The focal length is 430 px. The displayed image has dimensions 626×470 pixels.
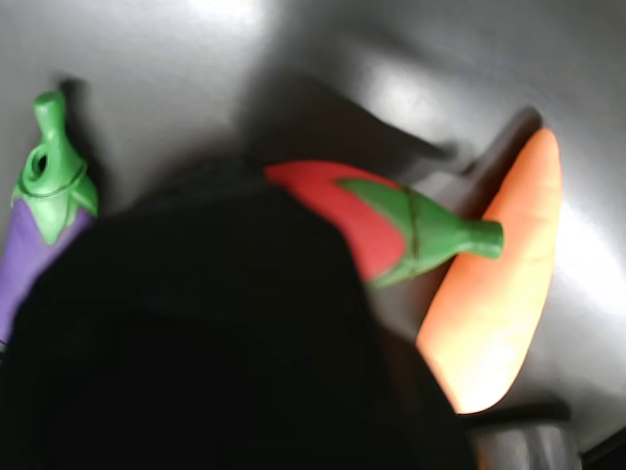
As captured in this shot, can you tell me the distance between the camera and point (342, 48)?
103mm

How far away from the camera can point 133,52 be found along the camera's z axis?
0.103 metres

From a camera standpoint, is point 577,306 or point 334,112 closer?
point 334,112

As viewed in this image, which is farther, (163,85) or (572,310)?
(572,310)

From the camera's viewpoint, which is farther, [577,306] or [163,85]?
[577,306]

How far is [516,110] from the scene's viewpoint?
110mm

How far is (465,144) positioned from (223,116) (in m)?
0.072

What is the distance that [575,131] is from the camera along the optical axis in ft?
0.365

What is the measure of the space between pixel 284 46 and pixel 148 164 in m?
0.057

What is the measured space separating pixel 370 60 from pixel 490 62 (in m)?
0.035

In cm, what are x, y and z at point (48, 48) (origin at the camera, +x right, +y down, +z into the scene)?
(-7.9, -5.9, 9.9)

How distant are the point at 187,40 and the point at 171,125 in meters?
0.027

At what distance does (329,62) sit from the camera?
0.346 feet

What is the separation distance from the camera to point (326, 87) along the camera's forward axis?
11.0cm

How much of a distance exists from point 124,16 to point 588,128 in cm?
14.9

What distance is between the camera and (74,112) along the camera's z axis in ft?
0.375

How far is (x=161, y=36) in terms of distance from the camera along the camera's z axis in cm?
10.1

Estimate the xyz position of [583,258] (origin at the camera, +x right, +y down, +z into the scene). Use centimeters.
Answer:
(11.9, 0.9, 14.5)

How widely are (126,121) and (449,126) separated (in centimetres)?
9.7

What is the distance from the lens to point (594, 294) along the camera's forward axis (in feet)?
0.520

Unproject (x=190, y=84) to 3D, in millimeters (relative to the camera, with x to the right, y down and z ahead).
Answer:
(-32, -43, 110)
